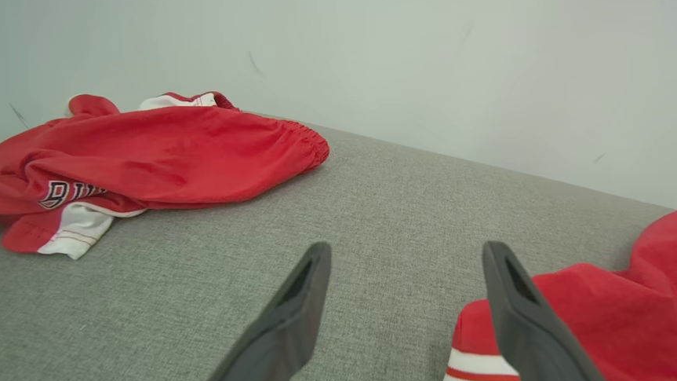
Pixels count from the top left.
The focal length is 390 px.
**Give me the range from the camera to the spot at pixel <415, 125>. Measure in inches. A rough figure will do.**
Close to 23 in.

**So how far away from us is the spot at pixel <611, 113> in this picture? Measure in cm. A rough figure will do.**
It's 52 cm away.

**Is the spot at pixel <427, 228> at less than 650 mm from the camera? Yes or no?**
Yes.

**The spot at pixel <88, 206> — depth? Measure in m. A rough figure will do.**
The spot at pixel <88, 206> sits about 0.24 m away.

